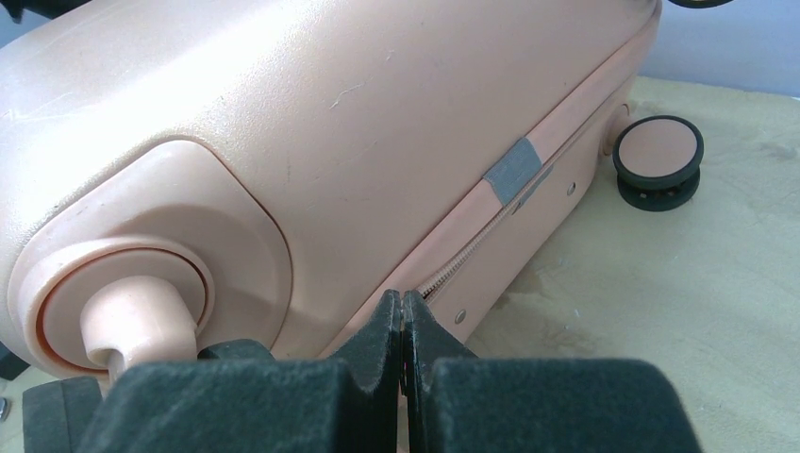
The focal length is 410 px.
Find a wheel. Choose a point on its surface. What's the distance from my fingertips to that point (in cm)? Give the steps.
Where the fingertips would meet: pixel (402, 305), depth ≈ 14.8 cm
Wheel: pixel (657, 155), depth ≈ 28.4 cm
Ahead = object depth - fingertip depth = 28.4 - 14.8 = 13.6 cm
Right of the fingertips ≈ 17.6 cm
Down from the fingertips ≈ -8.0 cm
Straight-line distance = sqrt(ahead^2 + right^2 + down^2) = sqrt(13.6^2 + 17.6^2 + (-8.0)^2) = 23.6 cm
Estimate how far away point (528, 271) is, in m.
0.306
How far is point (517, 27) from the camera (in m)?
0.182
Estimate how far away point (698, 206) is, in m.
0.297
